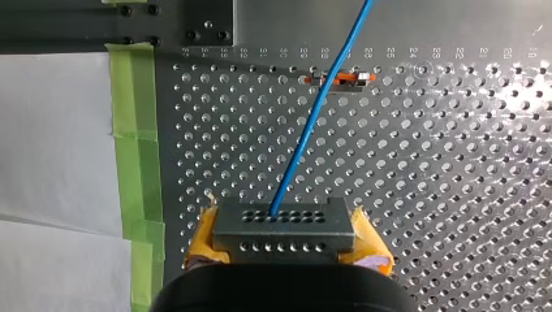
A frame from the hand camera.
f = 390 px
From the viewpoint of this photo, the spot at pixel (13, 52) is 435 millimeters away.
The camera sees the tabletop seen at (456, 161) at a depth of 373 millimeters.
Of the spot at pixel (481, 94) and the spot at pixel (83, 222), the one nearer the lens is the spot at pixel (481, 94).
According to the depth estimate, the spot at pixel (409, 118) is 372 millimeters from the camera.
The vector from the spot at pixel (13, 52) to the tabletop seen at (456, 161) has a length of 482 millimeters.
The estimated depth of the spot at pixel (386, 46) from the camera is 362 millimeters.
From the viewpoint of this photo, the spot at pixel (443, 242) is 392 millimeters away.
